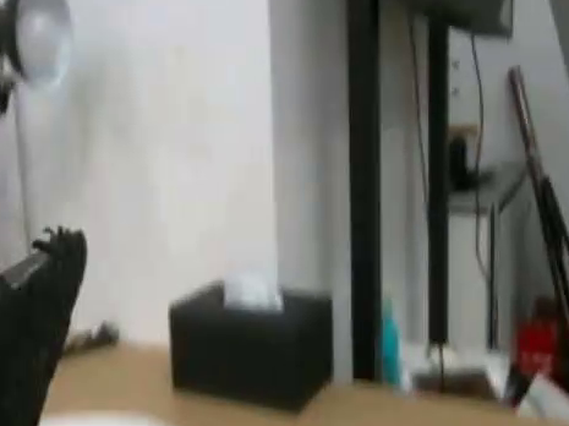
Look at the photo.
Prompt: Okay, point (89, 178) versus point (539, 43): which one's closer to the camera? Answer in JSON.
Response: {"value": "point (89, 178)"}

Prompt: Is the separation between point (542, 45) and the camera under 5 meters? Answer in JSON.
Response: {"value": true}

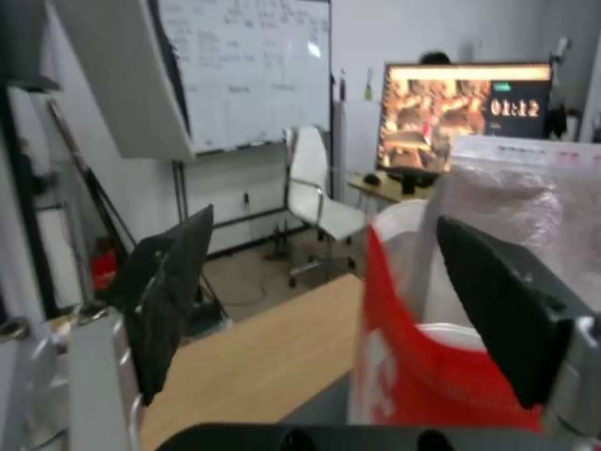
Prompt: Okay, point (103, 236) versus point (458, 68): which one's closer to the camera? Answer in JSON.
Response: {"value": "point (458, 68)"}

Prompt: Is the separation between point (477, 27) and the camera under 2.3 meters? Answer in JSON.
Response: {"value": false}

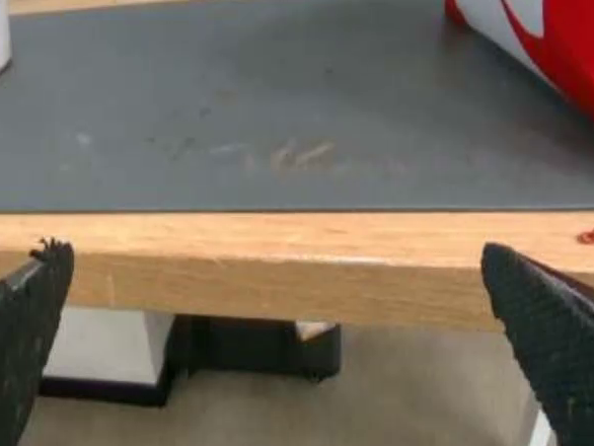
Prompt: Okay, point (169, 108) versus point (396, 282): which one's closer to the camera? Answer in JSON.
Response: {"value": "point (396, 282)"}

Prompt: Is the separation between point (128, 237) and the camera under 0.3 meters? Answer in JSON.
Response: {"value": true}

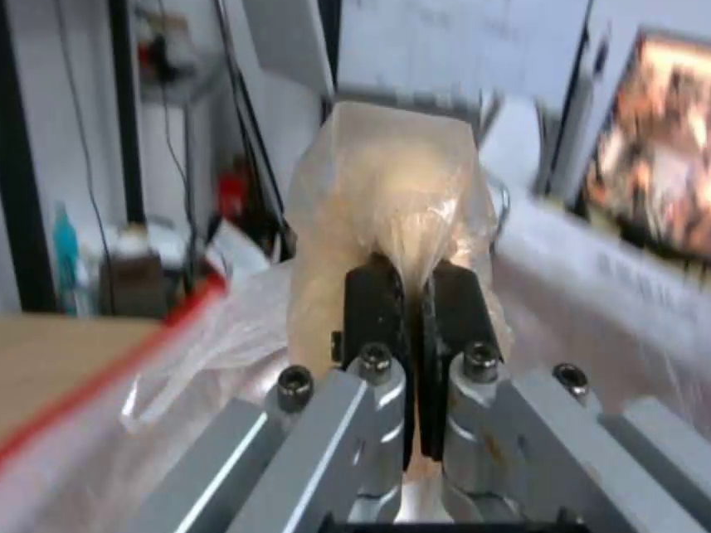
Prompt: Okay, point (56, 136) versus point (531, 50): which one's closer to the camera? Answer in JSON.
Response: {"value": "point (56, 136)"}

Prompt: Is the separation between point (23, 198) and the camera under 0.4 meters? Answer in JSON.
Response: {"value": false}

